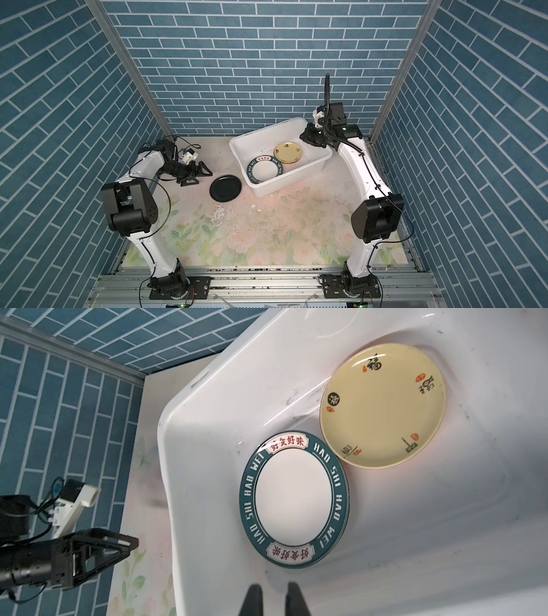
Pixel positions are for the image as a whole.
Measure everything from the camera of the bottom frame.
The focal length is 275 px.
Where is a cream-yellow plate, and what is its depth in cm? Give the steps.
Location: (383, 404)
Edge pixels: (320, 406), (445, 406)
Size in pixels = 445 - 320 = 125 px
Real size: about 14.9 cm
Distance from the camera = focal length * real size / size in pixels = 275 * 14.9 / 125 = 32.8 cm
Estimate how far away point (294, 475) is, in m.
0.406
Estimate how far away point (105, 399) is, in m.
0.735
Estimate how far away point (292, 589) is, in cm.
9.0
